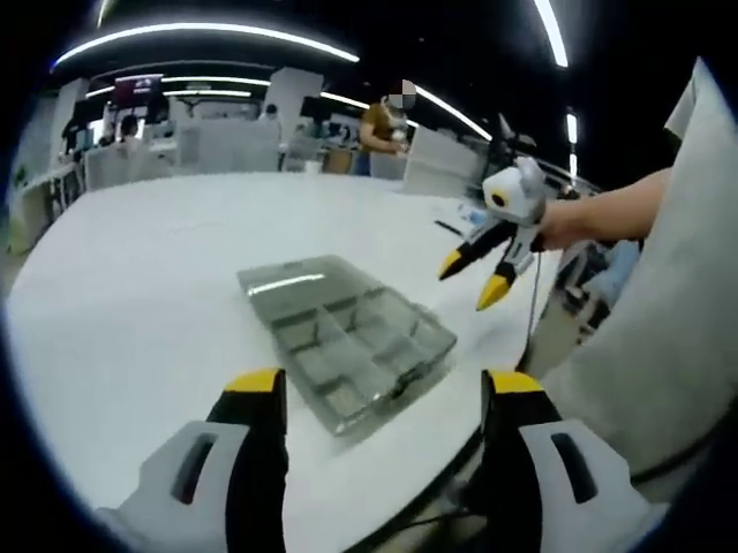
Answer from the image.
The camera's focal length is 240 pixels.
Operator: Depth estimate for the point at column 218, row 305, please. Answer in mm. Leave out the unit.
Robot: 261
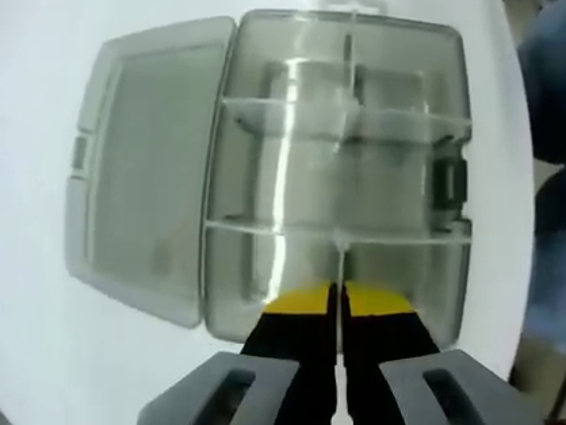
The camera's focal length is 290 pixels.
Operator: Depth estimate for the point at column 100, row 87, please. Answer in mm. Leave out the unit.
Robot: 162
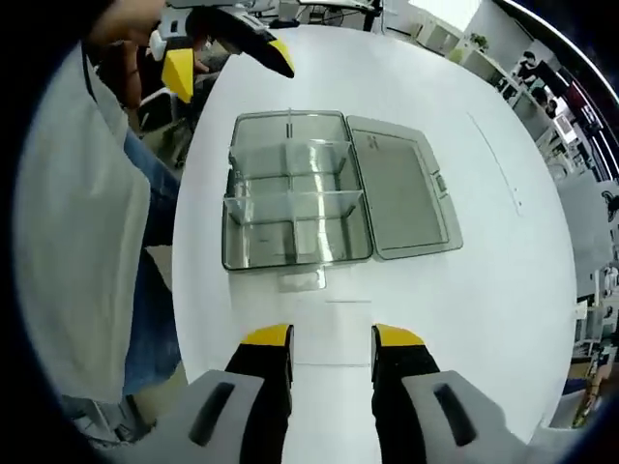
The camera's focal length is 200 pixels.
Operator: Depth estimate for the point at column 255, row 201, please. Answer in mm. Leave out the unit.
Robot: 154
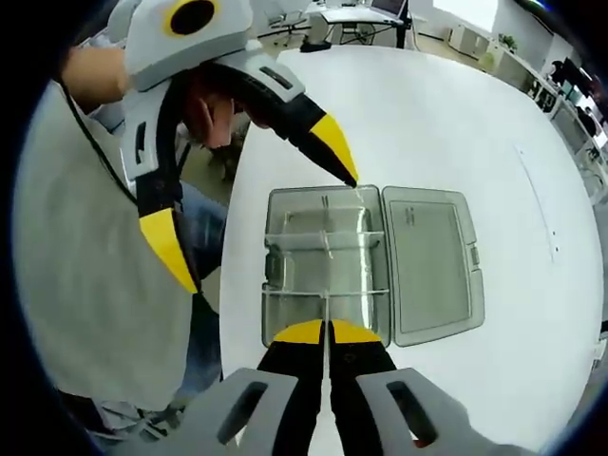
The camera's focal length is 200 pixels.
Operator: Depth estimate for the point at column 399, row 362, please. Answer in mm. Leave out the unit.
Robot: 176
